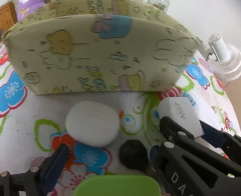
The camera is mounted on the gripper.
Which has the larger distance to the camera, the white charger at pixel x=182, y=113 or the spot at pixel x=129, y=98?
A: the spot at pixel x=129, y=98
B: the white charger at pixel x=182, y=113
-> A
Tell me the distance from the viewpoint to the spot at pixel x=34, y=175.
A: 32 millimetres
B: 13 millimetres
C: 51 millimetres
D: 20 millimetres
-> C
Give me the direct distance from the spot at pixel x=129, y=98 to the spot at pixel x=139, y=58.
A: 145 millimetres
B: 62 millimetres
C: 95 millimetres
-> B
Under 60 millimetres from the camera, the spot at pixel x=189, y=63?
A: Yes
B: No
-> B
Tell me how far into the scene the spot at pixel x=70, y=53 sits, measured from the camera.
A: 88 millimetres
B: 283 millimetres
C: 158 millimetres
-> A
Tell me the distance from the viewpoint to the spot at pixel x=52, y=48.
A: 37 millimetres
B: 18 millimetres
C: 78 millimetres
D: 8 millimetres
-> C
